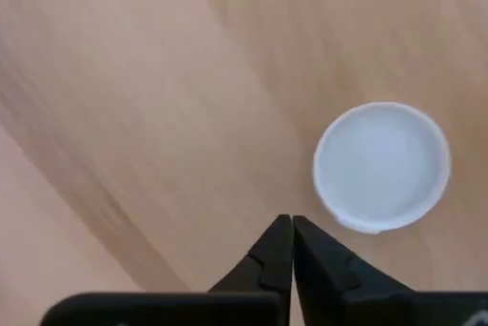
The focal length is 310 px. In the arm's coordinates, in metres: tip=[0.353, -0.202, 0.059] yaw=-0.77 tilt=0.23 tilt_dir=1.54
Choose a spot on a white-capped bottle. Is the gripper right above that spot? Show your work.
White-capped bottle: at (381, 166)
Going straight down, the gripper lands at: (300, 188)
Error right in the picture ≈ 0.031 m
Error up in the picture ≈ 0.021 m
Picture right, in the arm's axes = (cos(yaw), sin(yaw)) = (cos(-0.77), sin(-0.77)) = (0.718, -0.696)
Picture up, in the arm's axes = (-sin(yaw), cos(yaw)) = (0.696, 0.718)
Move = error right * picture right + error up * picture up = 0.031 * (0.718, -0.696) + 0.021 * (0.696, 0.718) = (0.037, -0.006) m
New position = tip + move = (0.353, -0.202) + (0.037, -0.006) = (0.390, -0.208) m
Distance to move = sqrt(0.037^2 + (-0.006)^2) = 0.037 m
Lined up (within 0.02 m)? 0.037 >= 0.02, so no
